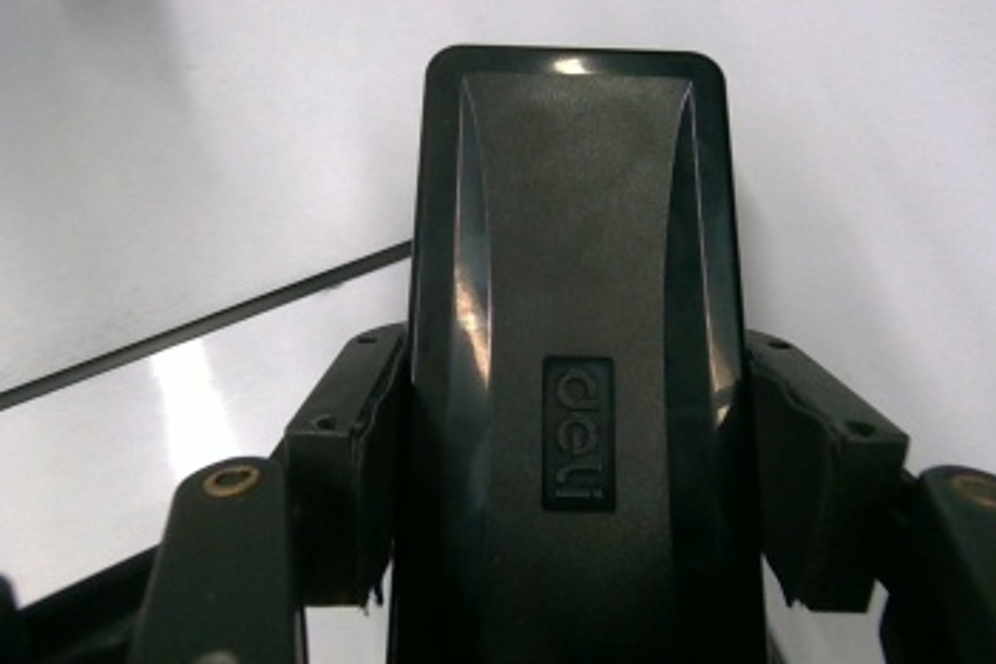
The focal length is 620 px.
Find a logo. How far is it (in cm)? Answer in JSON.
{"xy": [580, 387], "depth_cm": 7.9}
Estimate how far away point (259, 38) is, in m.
0.139
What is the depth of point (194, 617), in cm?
4.4
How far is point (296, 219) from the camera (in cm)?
12.8
